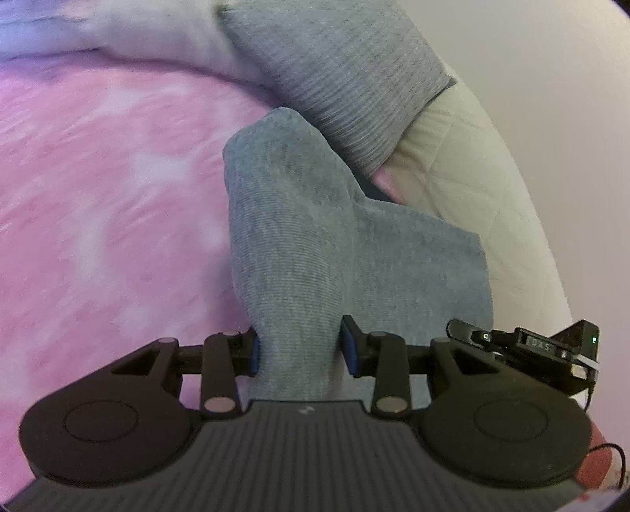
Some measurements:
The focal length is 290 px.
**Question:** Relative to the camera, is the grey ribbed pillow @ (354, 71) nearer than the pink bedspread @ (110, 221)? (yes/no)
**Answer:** No.

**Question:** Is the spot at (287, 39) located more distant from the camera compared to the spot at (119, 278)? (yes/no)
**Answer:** Yes.

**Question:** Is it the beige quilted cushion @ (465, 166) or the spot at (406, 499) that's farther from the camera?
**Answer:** The beige quilted cushion @ (465, 166).

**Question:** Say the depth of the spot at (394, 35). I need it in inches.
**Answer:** 15.6 in.

